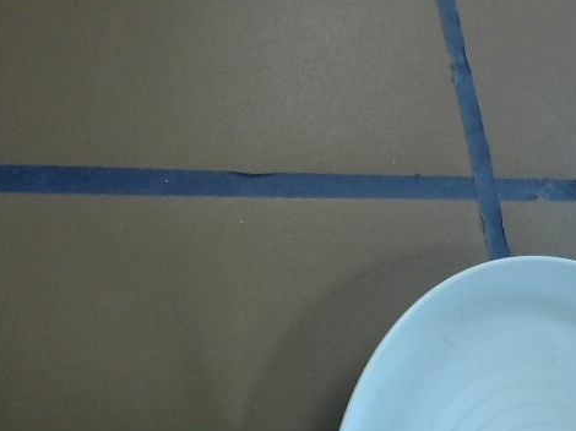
distance camera to the spot at pixel x=212, y=421: 179mm
extra depth of the spot at pixel x=488, y=140 over the spot at pixel x=45, y=252: 66mm
camera-to-spot at pixel x=458, y=293 distance: 192mm
true distance the spot at pixel x=212, y=421 to the spot at pixel x=467, y=198: 135mm
